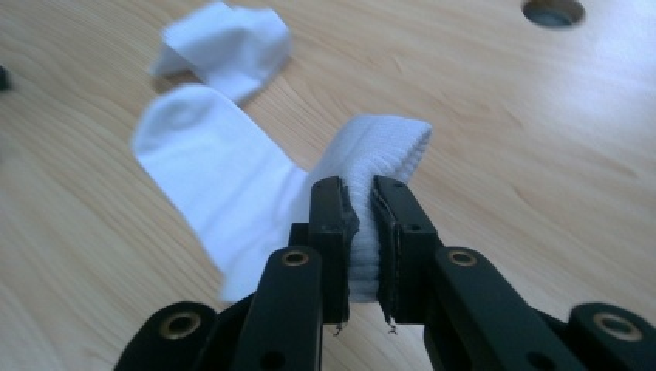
> Out of point 310,119 and point 209,282, which is closer in?
a. point 209,282
b. point 310,119
a.
> Which is nearer to the camera, would you say: point 461,340 or point 115,76?
a. point 115,76
b. point 461,340
b.
> how far away is point 249,166 from the camera in this shot
a. 240 mm
b. 362 mm
a.
> how far is it point 115,76 to point 492,73
a. 193 mm
b. 115 mm
c. 322 mm
d. 69 mm
c.
